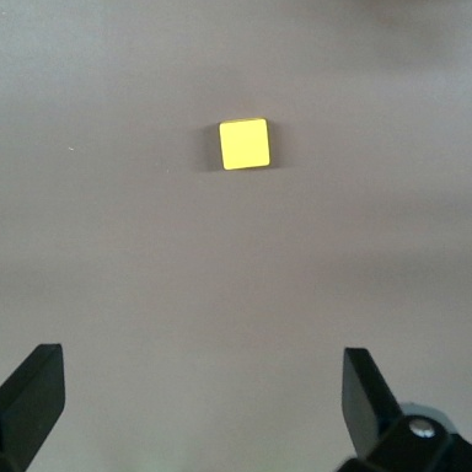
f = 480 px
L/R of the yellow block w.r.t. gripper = right
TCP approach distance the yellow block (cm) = 35.1
